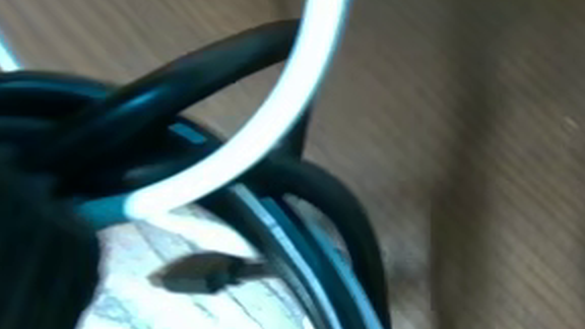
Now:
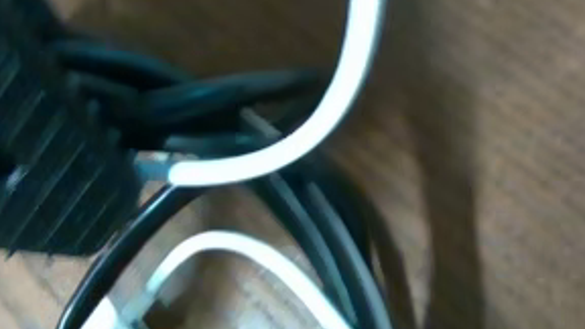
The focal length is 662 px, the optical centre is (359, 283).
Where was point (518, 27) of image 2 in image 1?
out of view
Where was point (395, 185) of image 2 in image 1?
[496, 249]
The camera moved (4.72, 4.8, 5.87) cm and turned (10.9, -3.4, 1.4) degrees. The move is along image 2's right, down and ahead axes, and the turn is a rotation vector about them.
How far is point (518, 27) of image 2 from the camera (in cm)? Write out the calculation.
Match in image 1: out of view, so can't triangulate
Estimated depth: about 14.1 cm
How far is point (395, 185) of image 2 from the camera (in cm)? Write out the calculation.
Match in image 1: (496, 249)
Lens distortion: small
Without the rotation = (496, 249) rotated by (-10.9, 3.4, -1.4) degrees = (540, 372)
Shift in y = 372 - 185 = 187 px
Pixels from centre = 372 - 283 = 89 px
Depth = (focal length * move down - pixels from centre * move ahead) / shift = (662 * 4.8 - 89 * 5.87) / 187 = (3177.6 - 522.43) / 187 = 2655.17 / 187 = 14.2 cm
